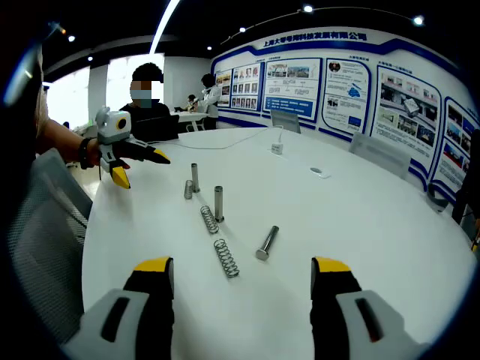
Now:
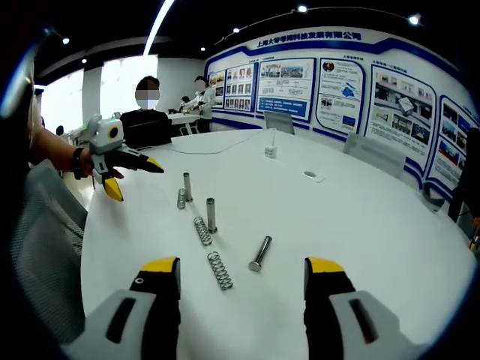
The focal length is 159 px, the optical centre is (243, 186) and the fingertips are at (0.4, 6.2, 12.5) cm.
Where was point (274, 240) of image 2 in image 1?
[280, 230]
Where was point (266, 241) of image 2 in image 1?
[273, 231]
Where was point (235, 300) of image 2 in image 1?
[241, 288]
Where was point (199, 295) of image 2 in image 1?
[204, 284]
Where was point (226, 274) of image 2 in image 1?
[233, 261]
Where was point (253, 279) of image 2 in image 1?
[260, 267]
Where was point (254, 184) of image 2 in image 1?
[260, 178]
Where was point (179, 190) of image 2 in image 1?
[186, 181]
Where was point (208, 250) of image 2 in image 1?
[214, 238]
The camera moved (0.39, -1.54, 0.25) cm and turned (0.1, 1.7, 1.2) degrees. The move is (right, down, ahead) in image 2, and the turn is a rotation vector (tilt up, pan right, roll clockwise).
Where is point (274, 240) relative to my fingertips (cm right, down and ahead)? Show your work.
Match in image 1: (280, 230)
Lens distortion: too large to triangulate
Estimated depth ≈ 22.7 cm
Right of the camera ≈ 4.7 cm
Down from the camera ≈ 8.2 cm
From the fingertips = (right, down, depth) - fingertips = (4.7, 8.2, 22.7) - (0.4, 6.2, 12.5) = (4.3, 2.0, 10.2) cm
If I closed now, would that point be between the fingertips? no
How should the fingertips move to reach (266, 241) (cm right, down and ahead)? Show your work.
Match in image 1: (273, 231)
Lens distortion: too large to triangulate
Estimated depth ≈ 21.2 cm
Right of the camera ≈ 3.3 cm
Down from the camera ≈ 7.8 cm
From the fingertips = (right, down, depth) - fingertips = (3.3, 7.8, 21.2) - (0.4, 6.2, 12.5) = (2.9, 1.6, 8.7) cm
If I closed now, would that point be between the fingertips? no
